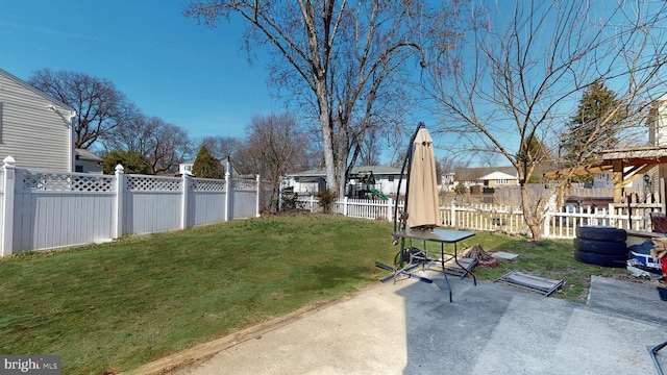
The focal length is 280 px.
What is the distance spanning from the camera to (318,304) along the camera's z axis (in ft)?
10.2

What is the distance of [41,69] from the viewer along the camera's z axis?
1014 inches

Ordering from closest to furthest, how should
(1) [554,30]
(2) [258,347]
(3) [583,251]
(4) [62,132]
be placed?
1. (2) [258,347]
2. (3) [583,251]
3. (1) [554,30]
4. (4) [62,132]

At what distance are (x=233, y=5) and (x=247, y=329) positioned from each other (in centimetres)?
1265

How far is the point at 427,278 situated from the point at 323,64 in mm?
11876

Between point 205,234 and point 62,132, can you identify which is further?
point 62,132

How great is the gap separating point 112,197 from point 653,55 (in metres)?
11.6

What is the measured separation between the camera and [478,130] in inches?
296

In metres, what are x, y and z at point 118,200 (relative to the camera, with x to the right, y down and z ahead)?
(-5.12, 0.31, 6.59)

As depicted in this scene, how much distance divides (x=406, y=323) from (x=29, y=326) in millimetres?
3490

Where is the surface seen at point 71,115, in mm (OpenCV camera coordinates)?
(-11390, -3147, 12055)

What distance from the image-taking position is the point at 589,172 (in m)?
9.47

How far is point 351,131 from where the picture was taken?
50.6 ft

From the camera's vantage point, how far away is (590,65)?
5711 mm

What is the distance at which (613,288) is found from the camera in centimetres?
365

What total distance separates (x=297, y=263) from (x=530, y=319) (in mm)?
3412

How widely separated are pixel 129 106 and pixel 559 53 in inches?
1494

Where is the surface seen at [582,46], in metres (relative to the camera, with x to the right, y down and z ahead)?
(5.09, -2.89, 5.68)

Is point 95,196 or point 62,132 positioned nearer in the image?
point 95,196

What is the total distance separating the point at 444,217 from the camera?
33.0 feet

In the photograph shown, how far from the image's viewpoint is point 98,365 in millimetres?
1980

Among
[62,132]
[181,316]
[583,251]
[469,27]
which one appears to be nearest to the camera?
[181,316]

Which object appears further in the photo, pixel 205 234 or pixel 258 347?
pixel 205 234
